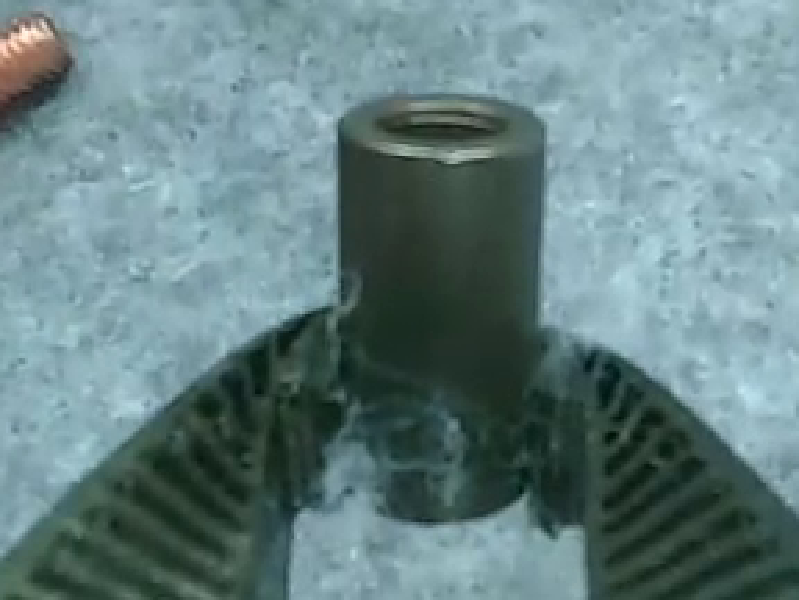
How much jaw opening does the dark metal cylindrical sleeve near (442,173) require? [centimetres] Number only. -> 1.7
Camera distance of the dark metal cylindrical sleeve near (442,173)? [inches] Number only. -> 4.2
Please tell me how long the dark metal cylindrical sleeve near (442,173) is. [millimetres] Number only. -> 38
